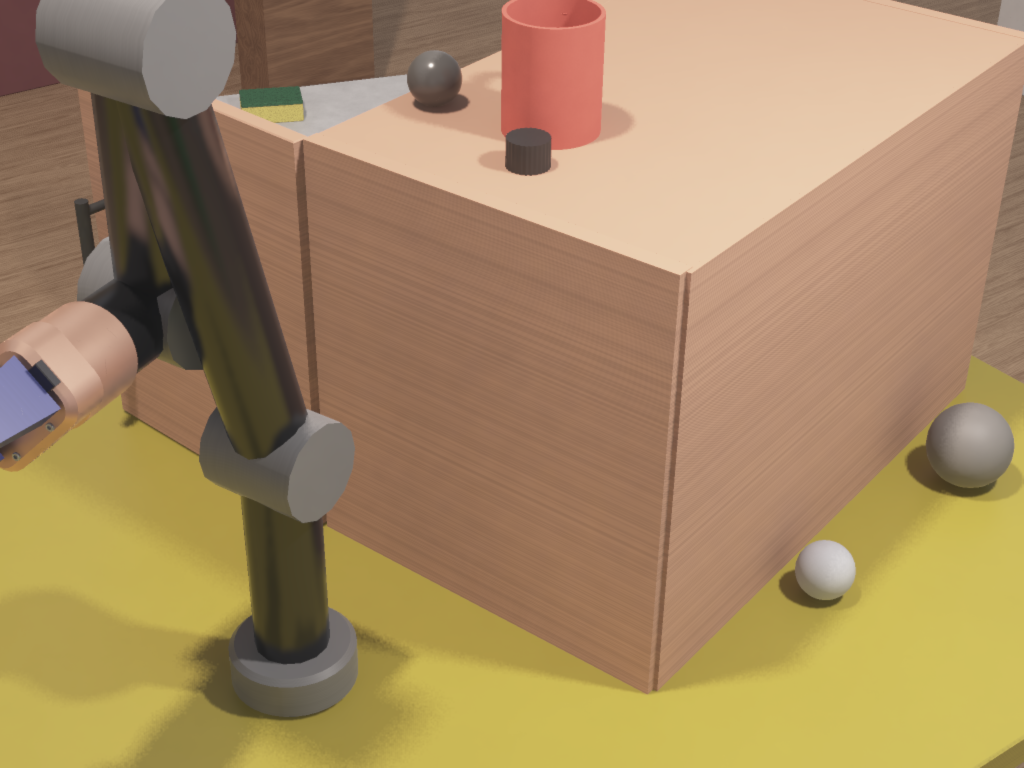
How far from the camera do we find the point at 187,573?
4.058 feet

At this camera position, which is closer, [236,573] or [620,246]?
[620,246]

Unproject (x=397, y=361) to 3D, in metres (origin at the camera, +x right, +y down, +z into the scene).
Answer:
(-0.082, -0.016, 1.147)

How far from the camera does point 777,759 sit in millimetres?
1080

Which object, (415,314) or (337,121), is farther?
(337,121)

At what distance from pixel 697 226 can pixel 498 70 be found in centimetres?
28.6

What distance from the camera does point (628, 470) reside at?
104.7 centimetres

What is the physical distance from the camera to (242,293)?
91.6cm

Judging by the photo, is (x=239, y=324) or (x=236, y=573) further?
(x=236, y=573)

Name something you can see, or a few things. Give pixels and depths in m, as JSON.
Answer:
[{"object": "cap", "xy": [528, 151], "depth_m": 1.055}, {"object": "ball", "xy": [825, 570], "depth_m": 1.192}]

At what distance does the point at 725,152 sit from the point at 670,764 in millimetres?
415

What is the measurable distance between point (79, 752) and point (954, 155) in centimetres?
77.8

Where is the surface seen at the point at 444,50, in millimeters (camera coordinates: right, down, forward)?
(-175, -862, 4160)

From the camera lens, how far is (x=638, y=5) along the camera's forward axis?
1347 millimetres

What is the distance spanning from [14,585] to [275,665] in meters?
0.25

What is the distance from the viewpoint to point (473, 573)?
3.924ft

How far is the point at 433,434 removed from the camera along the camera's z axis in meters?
1.16

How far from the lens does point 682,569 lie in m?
1.09
